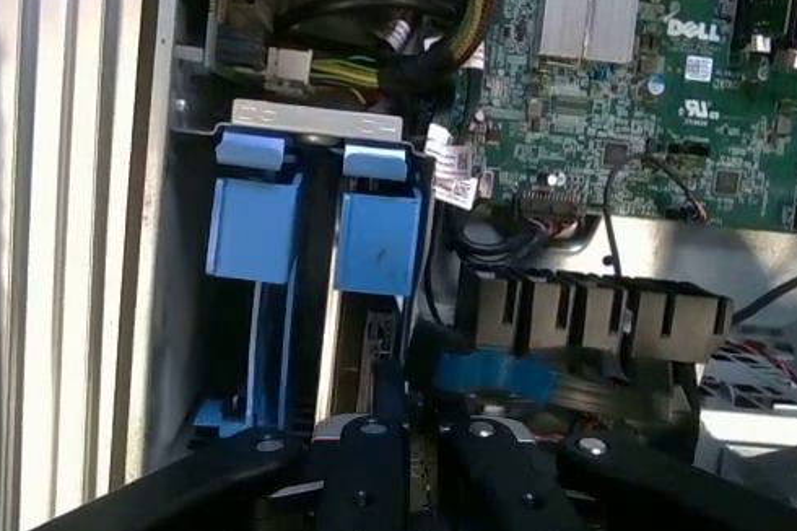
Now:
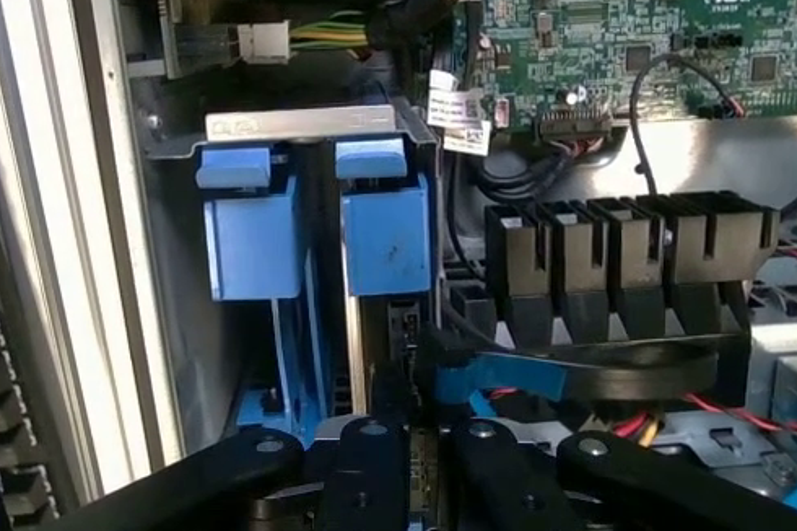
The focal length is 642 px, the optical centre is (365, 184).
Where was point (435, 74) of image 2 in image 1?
[433, 127]
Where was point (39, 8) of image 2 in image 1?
[73, 22]
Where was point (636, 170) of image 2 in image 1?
[605, 261]
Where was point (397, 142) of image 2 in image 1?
[400, 152]
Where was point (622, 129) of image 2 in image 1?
[595, 218]
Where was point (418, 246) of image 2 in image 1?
[405, 252]
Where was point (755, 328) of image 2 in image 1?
[704, 412]
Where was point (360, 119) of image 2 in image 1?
[371, 125]
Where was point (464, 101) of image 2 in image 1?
[457, 154]
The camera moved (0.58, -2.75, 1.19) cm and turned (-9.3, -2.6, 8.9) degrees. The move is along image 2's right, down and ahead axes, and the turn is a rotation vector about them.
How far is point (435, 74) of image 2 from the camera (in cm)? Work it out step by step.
Same point in image 1: (433, 127)
Lens distortion: small
Without the rotation = (433, 127) rotated by (9.3, 2.6, -8.9) degrees = (447, 7)
Parallax in y = 7 - 74 = -67 px
Pixels from centre = 7 - 184 = -177 px
Depth = (focal length * move down - pixels from centre * move ahead) / parallax = (642 * (-2.75) - (-177) * 1.19) / (-67) = (-1765.5 - (-210.63)) / (-67) = -1554.87 / (-67) = 23.2 cm
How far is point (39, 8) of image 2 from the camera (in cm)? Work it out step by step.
Same point in image 1: (73, 22)
Lens distortion: small
Without the rotation = (73, 22) rotated by (9.3, 2.6, -8.9) degrees = (64, -42)
Parallax in y = -42 - 8 = -50 px
Pixels from centre = -42 - 184 = -226 px
Depth = (focal length * move down - pixels from centre * move ahead) / parallax = (642 * (-2.75) - (-226) * 1.19) / (-50) = (-1765.5 - (-268.94)) / (-50) = -1496.56 / (-50) = 29.9 cm
